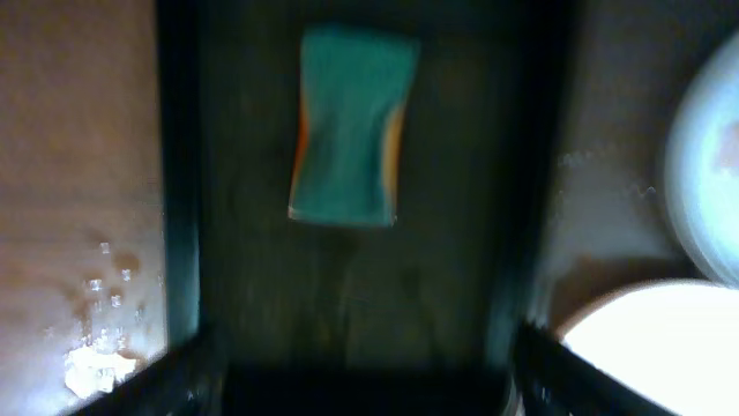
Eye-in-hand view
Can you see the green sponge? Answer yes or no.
Yes
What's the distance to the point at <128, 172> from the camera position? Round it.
Depth: 23 cm.
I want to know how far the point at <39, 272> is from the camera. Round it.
That's 23 cm.
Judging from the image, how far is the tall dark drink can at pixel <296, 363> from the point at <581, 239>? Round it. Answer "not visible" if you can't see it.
not visible
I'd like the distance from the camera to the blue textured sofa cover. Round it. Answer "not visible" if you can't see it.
not visible
